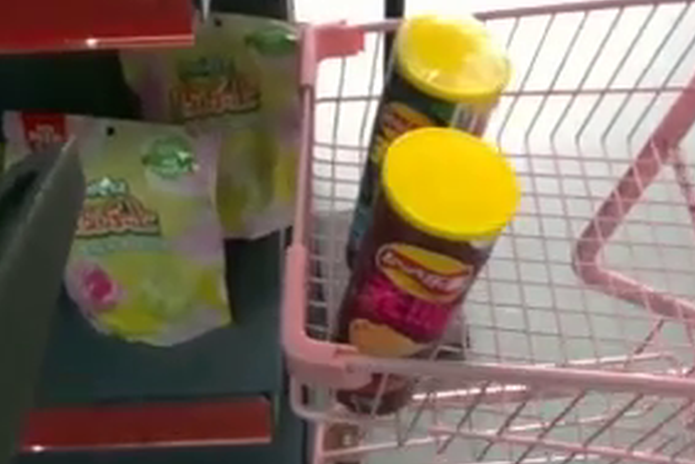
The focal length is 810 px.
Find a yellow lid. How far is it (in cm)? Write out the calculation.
Position in the image: (453, 192)
Edges: (386, 153), (511, 216)
Apparent size = √((511 − 386)² + (216 − 153)²) = 140 px
Actual size ≈ 6.8 cm
Depth = focal length × actual size ÷ apparent size = 810 × 6.8 ÷ 140 = 39.3 cm
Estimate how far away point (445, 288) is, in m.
0.422
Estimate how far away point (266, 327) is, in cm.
69.7
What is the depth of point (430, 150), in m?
0.406
